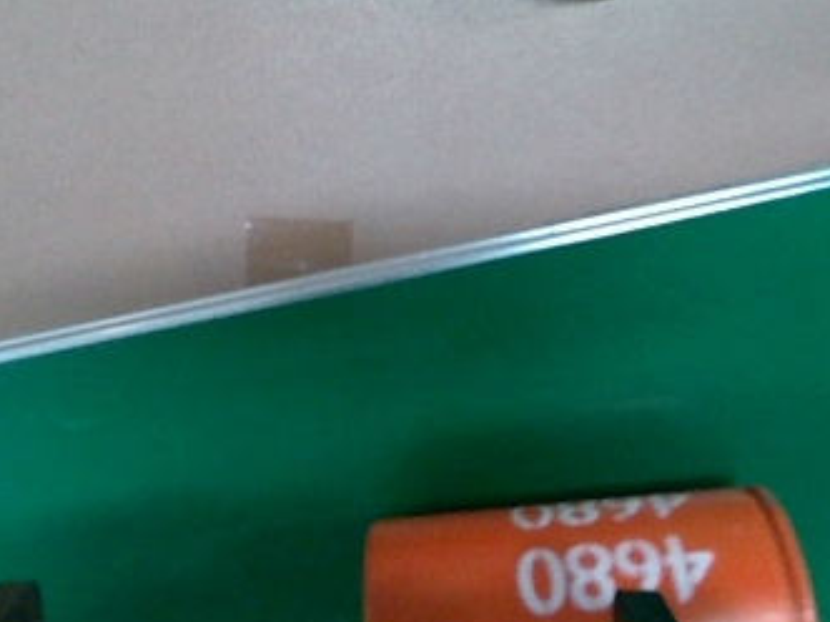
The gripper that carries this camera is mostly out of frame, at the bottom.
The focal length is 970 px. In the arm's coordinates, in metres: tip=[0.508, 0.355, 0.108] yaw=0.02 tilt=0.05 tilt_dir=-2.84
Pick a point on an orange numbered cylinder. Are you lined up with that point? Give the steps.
Orange numbered cylinder: pixel (485, 603)
Where the gripper would land: (358, 513)
Offset right in the picture ~ 0.026 m
Offset up in the picture ~ -0.005 m
Picture right, in the arm's axes = (cos(yaw), sin(yaw)) = (cos(0.02), sin(0.02)) = (1.000, 0.020)
Picture up, in the arm's axes = (-sin(yaw), cos(yaw)) = (-0.020, 1.000)
Move = offset right * picture right + offset up * picture up = 0.026 * (1.000, 0.020) + (-0.005) * (-0.020, 1.000) = (0.026, -0.004) m
Target = tip + move = (0.508, 0.355) + (0.026, -0.004) = (0.534, 0.351) m
Length of the move = sqrt(0.026**2 + (-0.004)**2) = 0.026 m
Lined up (within 0.02 m)? 0.026 >= 0.02, so no
